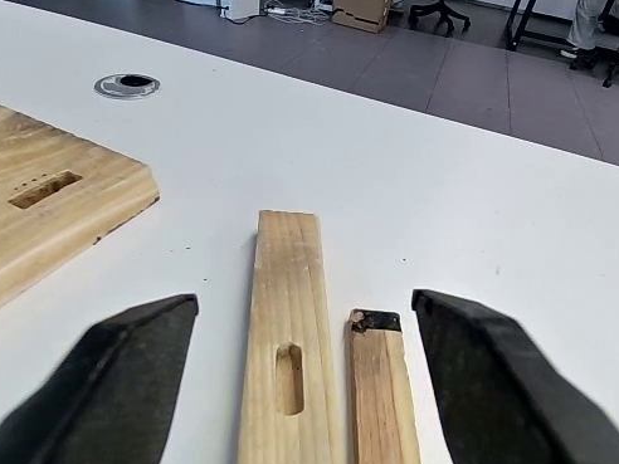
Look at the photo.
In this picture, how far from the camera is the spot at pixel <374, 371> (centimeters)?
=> 15.4 cm
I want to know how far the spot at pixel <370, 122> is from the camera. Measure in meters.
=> 0.368 m
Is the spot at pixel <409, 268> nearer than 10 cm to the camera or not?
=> No
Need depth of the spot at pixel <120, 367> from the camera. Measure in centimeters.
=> 6.4 cm
